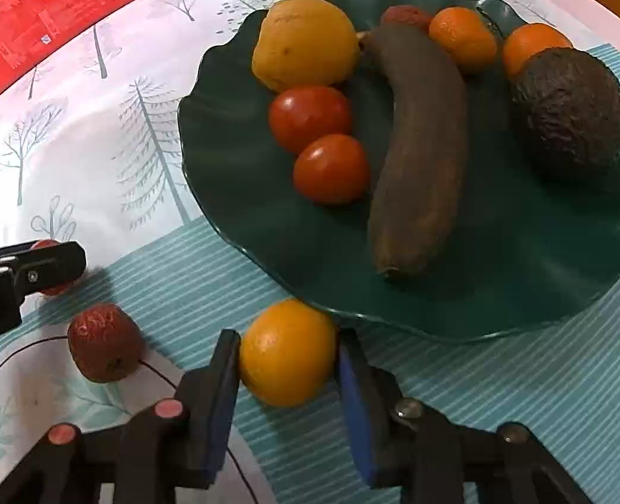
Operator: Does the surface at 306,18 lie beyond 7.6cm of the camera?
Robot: Yep
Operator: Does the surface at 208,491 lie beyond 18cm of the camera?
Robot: Nope
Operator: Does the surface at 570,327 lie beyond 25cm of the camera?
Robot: Nope
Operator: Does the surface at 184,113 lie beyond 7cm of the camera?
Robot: Yep
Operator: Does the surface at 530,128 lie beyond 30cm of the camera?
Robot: Nope
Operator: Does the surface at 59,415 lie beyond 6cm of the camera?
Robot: Yep
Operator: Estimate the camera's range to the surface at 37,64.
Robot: Depth: 28.5cm.
